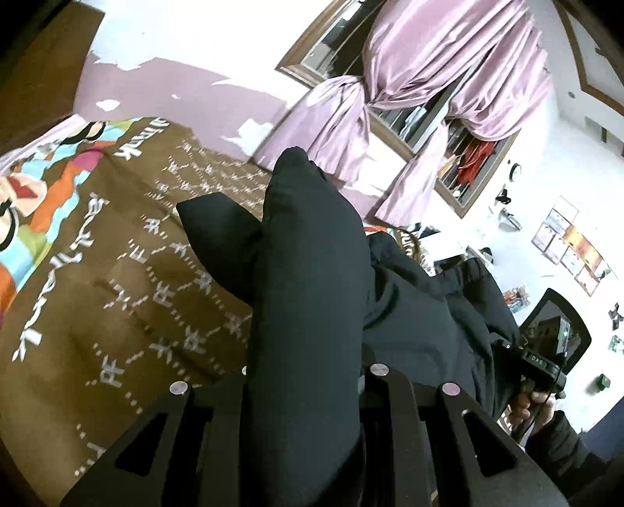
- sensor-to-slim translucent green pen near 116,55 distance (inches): Not in this picture.
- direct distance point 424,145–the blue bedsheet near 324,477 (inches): Not visible.
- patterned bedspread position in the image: 117,296
